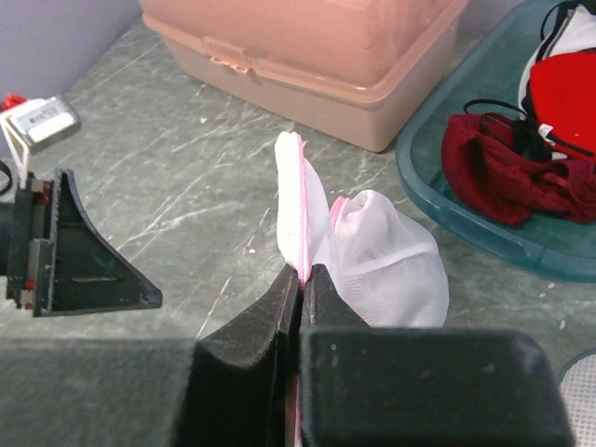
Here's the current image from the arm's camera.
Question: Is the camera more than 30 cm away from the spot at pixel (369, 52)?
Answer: Yes

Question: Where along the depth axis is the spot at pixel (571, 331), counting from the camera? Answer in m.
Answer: Roughly 0.352 m from the viewpoint.

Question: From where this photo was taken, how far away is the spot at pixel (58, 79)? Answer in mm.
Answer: The depth is 772 mm.

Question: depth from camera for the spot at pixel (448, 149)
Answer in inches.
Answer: That's 15.4 in.

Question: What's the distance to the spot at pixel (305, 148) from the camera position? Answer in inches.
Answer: About 21.6 in from the camera.

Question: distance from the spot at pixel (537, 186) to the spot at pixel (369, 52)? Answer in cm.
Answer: The distance is about 21.4 cm.

